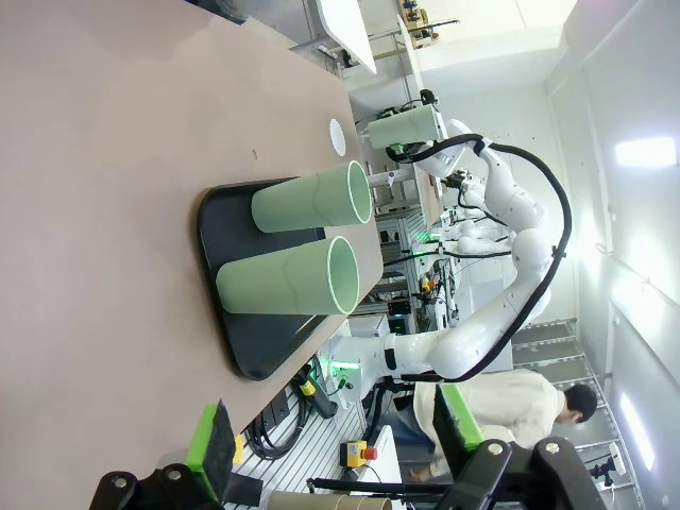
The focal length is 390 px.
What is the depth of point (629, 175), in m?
2.772
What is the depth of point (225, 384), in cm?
45.2
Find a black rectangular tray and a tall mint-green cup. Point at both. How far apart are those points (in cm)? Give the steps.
Black rectangular tray: pixel (260, 342), depth ≈ 53.1 cm
Tall mint-green cup: pixel (334, 197), depth ≈ 48.6 cm
Offset in the image plane ≈ 22.2 cm
Depth offset = 53.1 - 48.6 = 4.5 cm
Straight-line distance = √(offset in the image plane² + depth offset²) = √(22.2² + 4.5²) = 22.7 cm
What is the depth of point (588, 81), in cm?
315.0
